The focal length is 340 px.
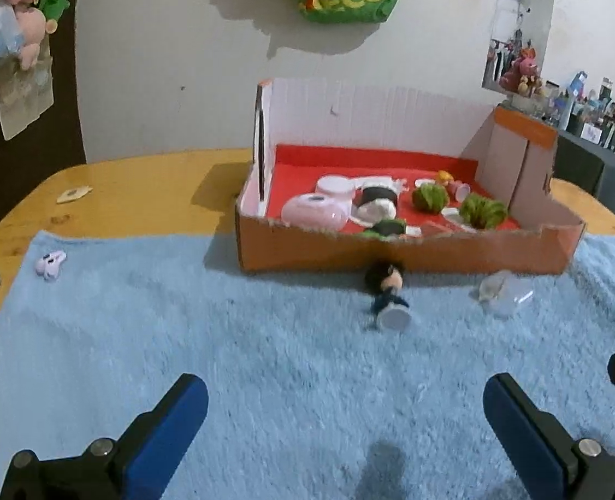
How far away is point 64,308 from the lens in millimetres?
192

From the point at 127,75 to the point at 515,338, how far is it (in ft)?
4.968

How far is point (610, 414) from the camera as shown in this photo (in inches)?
4.74

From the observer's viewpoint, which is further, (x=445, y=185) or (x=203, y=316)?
(x=445, y=185)

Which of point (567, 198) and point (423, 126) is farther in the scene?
point (567, 198)

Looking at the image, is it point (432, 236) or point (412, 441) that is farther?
point (432, 236)

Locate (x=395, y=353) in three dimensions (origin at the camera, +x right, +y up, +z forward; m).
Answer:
(0.048, -0.057, 0.174)

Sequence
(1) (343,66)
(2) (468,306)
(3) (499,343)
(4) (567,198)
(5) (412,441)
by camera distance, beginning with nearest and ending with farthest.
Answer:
(5) (412,441) < (3) (499,343) < (2) (468,306) < (4) (567,198) < (1) (343,66)

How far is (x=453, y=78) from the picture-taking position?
1154 millimetres

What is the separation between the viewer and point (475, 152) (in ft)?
1.236

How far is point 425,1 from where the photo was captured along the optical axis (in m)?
0.973

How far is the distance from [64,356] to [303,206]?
0.649 ft

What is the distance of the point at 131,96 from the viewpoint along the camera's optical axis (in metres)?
1.167

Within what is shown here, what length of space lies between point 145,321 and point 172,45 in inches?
51.19

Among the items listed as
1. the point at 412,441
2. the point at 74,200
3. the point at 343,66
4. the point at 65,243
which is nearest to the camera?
the point at 412,441

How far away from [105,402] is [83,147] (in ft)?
5.172

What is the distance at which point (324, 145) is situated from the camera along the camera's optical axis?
0.379m

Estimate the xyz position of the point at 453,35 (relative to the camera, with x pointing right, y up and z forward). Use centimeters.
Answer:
(54.4, 87.5, 104.9)

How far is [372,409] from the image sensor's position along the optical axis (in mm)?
145

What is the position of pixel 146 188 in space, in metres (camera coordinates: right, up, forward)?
(-0.193, 0.076, 0.365)

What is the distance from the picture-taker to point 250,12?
1.015m

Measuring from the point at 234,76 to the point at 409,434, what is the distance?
4.349 ft

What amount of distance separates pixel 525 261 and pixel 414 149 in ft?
0.691
